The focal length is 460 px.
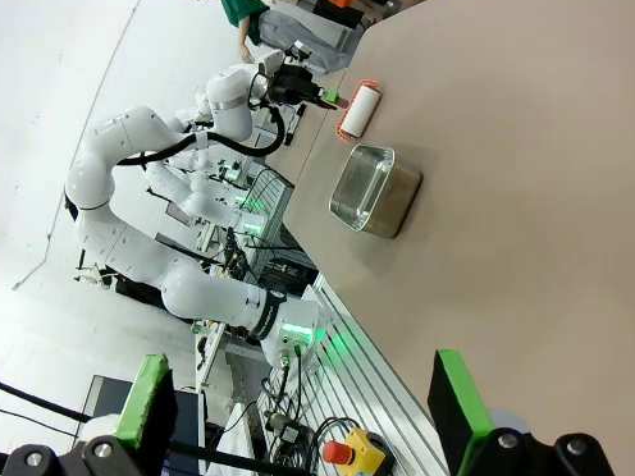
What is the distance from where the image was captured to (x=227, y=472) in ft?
3.983

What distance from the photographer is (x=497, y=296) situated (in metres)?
0.423

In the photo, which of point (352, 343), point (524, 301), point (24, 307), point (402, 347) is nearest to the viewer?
point (524, 301)

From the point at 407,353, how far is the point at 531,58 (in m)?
0.382

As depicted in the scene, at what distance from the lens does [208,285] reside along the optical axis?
1045 millimetres

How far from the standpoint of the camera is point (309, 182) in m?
1.157

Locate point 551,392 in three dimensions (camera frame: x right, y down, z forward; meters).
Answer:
(0.185, 0.122, 0.321)

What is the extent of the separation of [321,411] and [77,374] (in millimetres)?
2668

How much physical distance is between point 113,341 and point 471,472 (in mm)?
3959

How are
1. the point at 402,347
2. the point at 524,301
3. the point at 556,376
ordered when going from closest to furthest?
the point at 556,376 < the point at 524,301 < the point at 402,347

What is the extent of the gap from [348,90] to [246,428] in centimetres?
96.3

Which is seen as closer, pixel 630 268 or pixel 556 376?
pixel 630 268

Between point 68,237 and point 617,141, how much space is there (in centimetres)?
440.0

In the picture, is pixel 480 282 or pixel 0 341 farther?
pixel 0 341

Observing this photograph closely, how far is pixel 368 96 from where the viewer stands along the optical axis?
2.935 feet

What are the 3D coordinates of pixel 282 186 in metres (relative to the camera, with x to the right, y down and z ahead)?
(-0.175, -0.258, 2.291)

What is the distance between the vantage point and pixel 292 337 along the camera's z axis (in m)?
1.114

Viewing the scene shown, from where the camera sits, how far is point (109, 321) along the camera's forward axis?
381.7cm

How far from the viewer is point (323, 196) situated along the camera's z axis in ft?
3.337

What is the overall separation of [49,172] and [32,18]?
1.428 metres

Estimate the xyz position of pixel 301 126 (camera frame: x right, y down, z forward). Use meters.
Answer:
(-0.084, -0.594, 2.411)

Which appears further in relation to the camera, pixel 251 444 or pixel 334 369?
pixel 251 444

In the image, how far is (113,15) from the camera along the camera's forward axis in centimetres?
347.3
